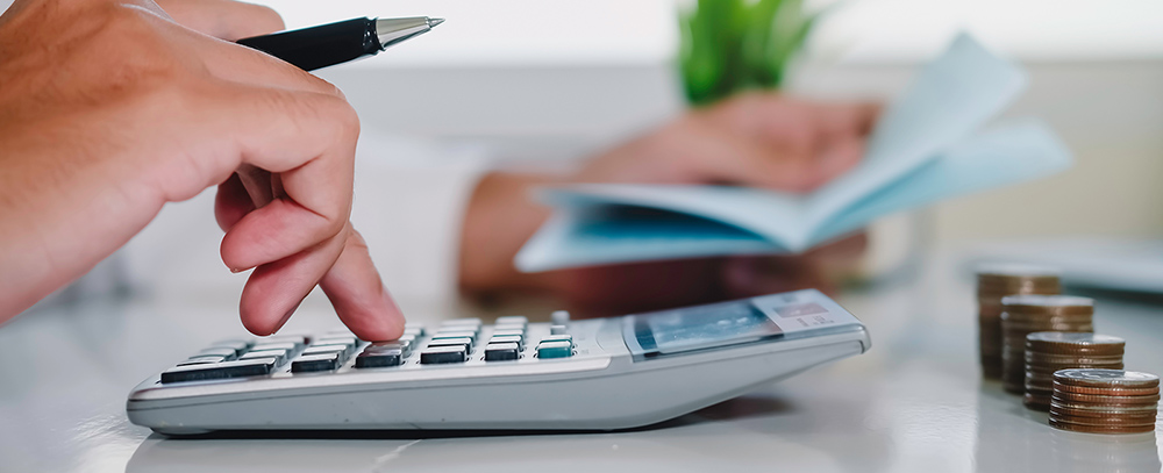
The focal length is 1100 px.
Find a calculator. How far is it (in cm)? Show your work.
Location: (499, 371)
Opposite edges: (127, 406), (865, 342)
Apparent size = sqrt((865 - 127)^2 + (406 - 342)^2) = 741 px
Physical size: about 16.0 cm
Depth = focal length * physical size / apparent size = 1100 * 16.0 / 741 = 23.8 cm
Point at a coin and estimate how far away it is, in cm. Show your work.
Location: (1100, 428)
Opposite edges: (1050, 425), (1154, 430)
Apparent size = sqrt((1154 - 1050)^2 + (430 - 425)^2) = 104 px
Physical size: about 2.2 cm
Depth = focal length * physical size / apparent size = 1100 * 2.2 / 104 = 23.3 cm
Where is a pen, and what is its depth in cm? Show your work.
Location: (341, 40)
Opposite edges: (238, 42), (443, 21)
Apparent size = sqrt((443 - 238)^2 + (42 - 21)^2) = 206 px
Physical size: about 4.9 cm
Depth = focal length * physical size / apparent size = 1100 * 4.9 / 206 = 26.2 cm
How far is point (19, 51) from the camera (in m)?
0.240
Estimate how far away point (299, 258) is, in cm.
25.6
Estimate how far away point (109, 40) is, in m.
0.233
